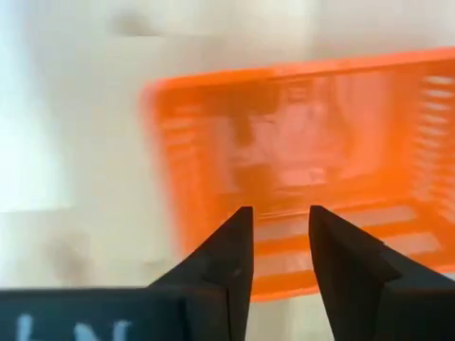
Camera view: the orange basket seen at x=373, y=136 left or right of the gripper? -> That's right.
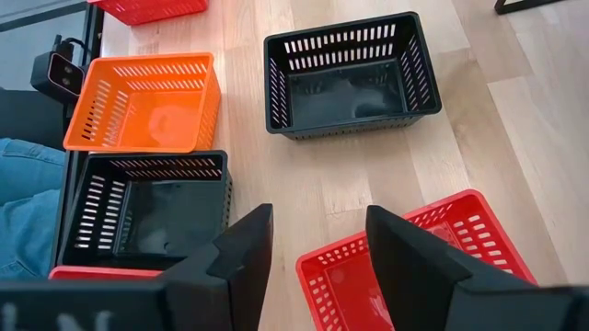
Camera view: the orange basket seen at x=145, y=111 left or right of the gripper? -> That's left.
